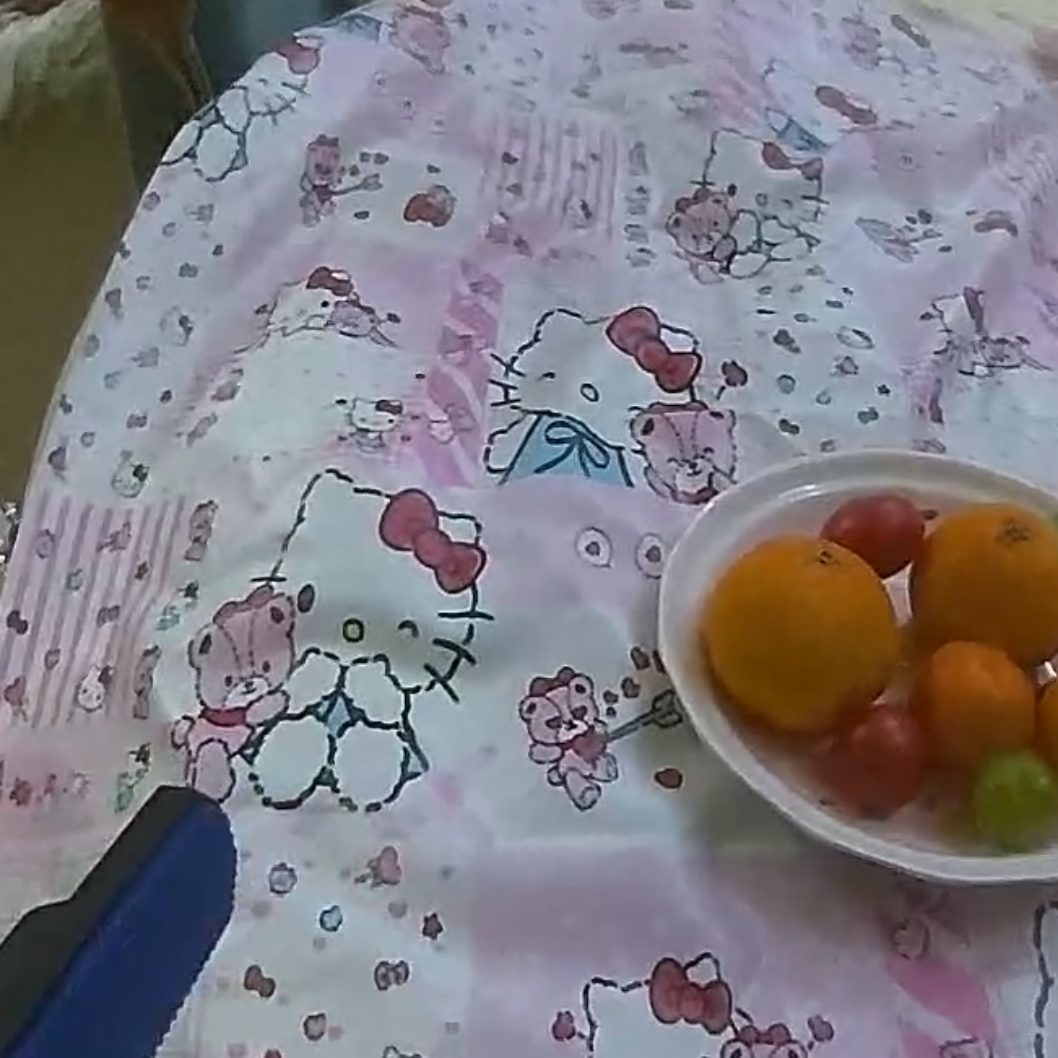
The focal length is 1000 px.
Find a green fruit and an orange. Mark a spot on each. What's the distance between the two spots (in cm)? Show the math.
Green fruit: pixel (1013, 795), depth: about 27.7 cm
Orange: pixel (795, 620), depth: about 29.8 cm
Difference in the image plane: about 8.3 cm
Depth difference = 29.8 - 27.7 = 2.1 cm
Straight-line distance = sqrt(difference in the image plane^2 + depth difference^2) = sqrt(8.3^2 + 2.1^2) = 8.6 cm
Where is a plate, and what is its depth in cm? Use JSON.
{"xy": [787, 502], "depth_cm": 38.3}
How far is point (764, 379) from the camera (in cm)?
44.2
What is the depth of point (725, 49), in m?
0.663
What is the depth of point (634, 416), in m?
0.422
